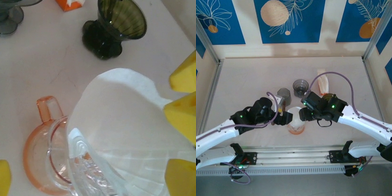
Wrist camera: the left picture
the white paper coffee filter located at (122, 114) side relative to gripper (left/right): right
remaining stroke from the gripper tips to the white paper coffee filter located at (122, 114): 7.0 cm
